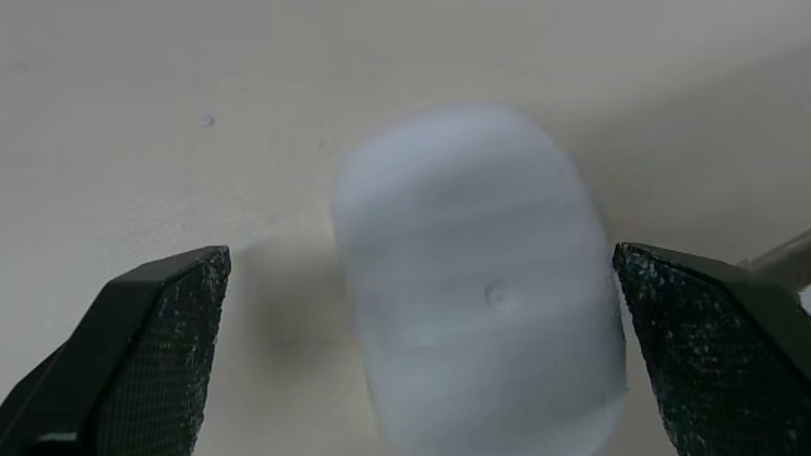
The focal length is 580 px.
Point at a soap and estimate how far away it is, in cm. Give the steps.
Pixel: (474, 249)
Opposite edges: (357, 326), (608, 271)
Span in pixels = √((608 - 357)² + (326 - 271)²) = 257 px
True span ≈ 4.2 cm
Depth = focal length · true span / span in pixels = 580 · 4.2 / 257 = 9.5 cm
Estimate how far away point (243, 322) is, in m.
0.113
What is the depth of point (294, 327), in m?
0.112
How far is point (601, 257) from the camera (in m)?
0.097
